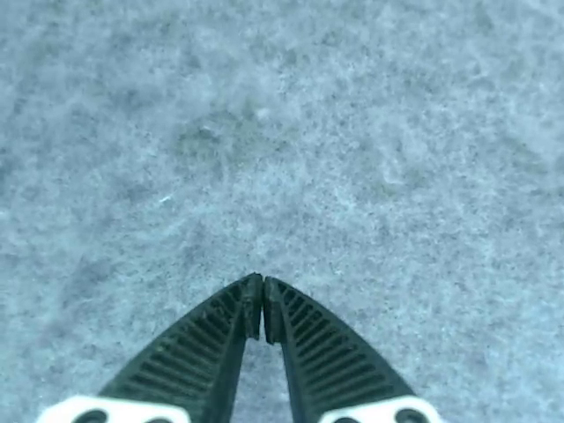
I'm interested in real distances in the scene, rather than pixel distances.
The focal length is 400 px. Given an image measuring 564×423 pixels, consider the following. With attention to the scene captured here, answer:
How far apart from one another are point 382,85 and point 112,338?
13.2 cm

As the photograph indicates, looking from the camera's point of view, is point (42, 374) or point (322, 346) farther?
point (42, 374)

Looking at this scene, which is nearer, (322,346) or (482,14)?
(322,346)

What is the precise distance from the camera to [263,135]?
14.6 cm

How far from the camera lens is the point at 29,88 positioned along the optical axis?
0.512ft

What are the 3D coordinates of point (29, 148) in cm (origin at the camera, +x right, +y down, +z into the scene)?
(-10.0, -2.4, 15.2)

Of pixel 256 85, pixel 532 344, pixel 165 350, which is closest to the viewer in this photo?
pixel 165 350

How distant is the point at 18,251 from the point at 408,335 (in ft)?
0.467

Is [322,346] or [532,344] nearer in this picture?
[322,346]

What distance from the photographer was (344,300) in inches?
5.33

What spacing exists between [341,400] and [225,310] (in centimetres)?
4.2

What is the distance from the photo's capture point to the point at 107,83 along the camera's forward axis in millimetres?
154

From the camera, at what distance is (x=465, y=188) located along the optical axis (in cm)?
13.8

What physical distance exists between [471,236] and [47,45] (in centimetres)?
17.7

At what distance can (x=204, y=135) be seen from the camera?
148 mm

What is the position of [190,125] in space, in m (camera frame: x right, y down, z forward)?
(-0.038, -0.032, 0.149)

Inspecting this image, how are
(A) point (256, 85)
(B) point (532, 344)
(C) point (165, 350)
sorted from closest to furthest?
(C) point (165, 350), (B) point (532, 344), (A) point (256, 85)

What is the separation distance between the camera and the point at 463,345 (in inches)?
5.13

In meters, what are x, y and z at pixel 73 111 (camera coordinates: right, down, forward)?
(-0.084, -0.039, 0.153)

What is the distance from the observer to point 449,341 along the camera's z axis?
0.429ft

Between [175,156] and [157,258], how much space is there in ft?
0.125

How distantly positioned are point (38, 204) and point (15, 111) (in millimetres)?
39

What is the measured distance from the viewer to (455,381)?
129 mm
